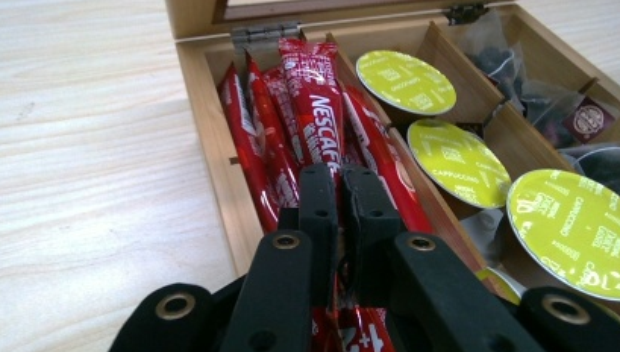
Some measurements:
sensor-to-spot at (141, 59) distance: 10.2 inches
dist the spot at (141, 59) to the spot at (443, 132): 9.2 inches
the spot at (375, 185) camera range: 3.6 inches
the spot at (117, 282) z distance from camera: 6.5 inches
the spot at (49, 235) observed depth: 6.8 inches
